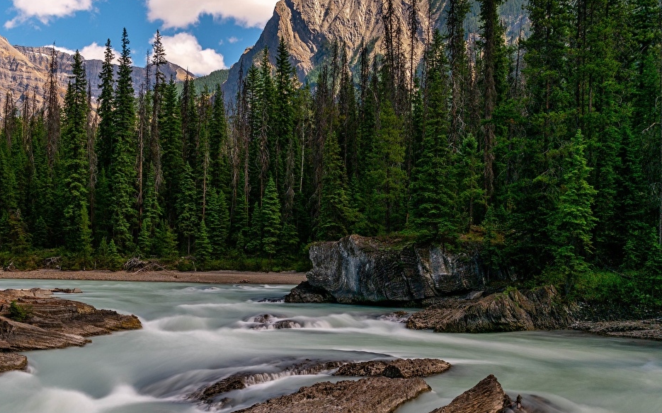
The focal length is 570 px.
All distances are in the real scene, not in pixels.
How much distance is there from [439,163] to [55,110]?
5280cm

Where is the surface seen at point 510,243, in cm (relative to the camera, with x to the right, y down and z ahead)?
(841, 199, 3031)

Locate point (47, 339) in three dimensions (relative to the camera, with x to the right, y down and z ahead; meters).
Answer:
(-8.19, 3.80, 15.03)

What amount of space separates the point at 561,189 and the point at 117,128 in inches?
1610

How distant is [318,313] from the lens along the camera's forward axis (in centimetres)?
2541

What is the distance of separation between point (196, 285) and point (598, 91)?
2613 cm

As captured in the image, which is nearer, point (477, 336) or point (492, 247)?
point (477, 336)

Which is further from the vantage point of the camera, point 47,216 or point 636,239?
point 47,216

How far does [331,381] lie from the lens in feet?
37.9

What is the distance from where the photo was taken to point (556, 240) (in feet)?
88.7

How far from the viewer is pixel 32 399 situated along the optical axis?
11048 mm

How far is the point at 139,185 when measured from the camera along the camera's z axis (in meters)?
51.6

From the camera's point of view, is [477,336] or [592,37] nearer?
[477,336]

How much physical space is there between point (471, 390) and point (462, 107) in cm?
3873

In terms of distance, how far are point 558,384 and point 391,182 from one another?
27606mm

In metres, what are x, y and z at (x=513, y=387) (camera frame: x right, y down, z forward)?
(3.79, 3.96, 12.99)

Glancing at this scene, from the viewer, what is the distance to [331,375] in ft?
42.4

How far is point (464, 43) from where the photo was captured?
171 ft

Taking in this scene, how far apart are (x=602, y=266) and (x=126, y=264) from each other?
1337 inches

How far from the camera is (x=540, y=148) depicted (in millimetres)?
31429

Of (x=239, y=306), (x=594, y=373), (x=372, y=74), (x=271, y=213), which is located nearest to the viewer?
(x=594, y=373)

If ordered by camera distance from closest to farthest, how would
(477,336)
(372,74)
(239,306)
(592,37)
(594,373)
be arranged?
(594,373), (477,336), (239,306), (592,37), (372,74)

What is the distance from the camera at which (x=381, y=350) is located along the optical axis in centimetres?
1744
